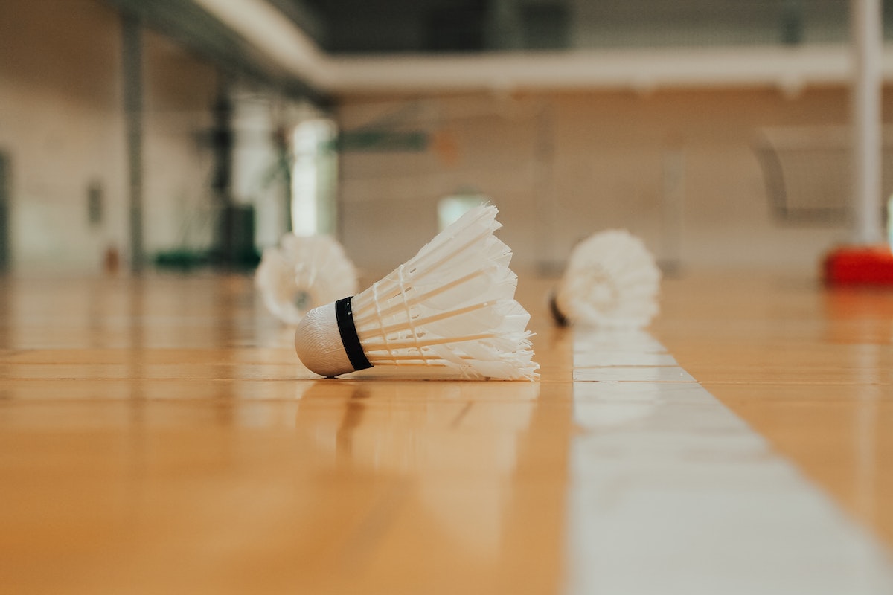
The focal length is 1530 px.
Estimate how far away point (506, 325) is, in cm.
54.0
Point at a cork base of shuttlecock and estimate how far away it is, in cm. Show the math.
Position in the image: (321, 343)
Edge pixels: (312, 309), (332, 376)
Apparent span = √((332 - 312)² + (376 - 309)²) = 70 px
True span ≈ 2.6 cm
Distance = focal length · true span / apparent span = 1530 · 2.6 / 70 = 56.8 cm
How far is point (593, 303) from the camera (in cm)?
84.1
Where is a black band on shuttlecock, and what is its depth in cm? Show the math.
Position in the image: (350, 335)
Edge pixels: (339, 300), (361, 370)
Apparent span = √((361 - 339)² + (370 - 300)²) = 73 px
True span ≈ 2.7 cm
Distance = focal length · true span / apparent span = 1530 · 2.7 / 73 = 56.6 cm
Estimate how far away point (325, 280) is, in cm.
80.9
